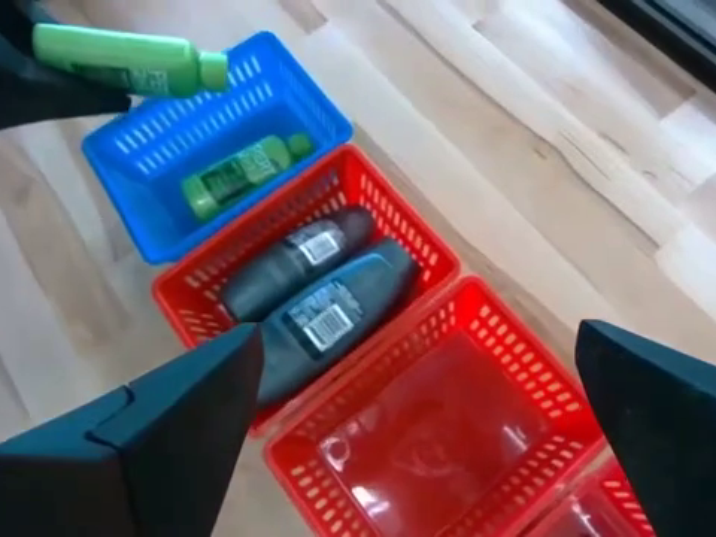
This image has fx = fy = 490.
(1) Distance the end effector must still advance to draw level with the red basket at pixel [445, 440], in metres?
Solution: 0.15
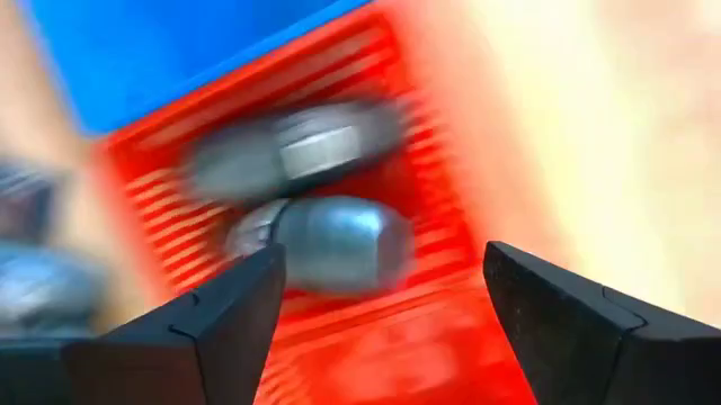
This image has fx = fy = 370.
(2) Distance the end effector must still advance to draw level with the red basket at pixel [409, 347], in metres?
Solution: 0.08
